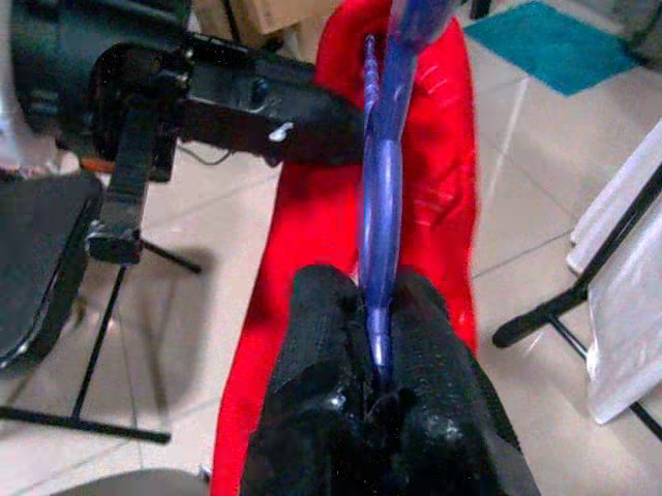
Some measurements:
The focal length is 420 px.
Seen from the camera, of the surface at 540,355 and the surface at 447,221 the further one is the surface at 540,355.
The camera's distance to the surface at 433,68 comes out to 13.1 centimeters.
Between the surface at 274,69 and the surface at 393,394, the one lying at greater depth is the surface at 274,69.
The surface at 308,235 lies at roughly 14.6 centimeters from the camera.
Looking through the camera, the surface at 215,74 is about 12.3 centimeters away.
